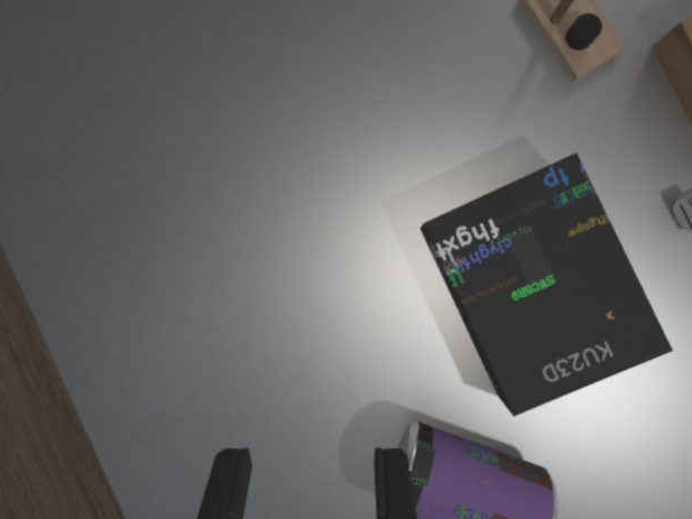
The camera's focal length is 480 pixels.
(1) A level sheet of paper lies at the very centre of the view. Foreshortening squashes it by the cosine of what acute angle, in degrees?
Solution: 6
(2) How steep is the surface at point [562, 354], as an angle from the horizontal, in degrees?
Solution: 0
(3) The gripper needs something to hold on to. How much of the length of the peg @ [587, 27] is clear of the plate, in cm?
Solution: 1.6
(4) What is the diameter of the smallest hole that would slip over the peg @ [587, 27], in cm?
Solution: 2.1
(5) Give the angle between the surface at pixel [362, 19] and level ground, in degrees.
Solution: 0
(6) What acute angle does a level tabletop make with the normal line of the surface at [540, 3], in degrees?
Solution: 90
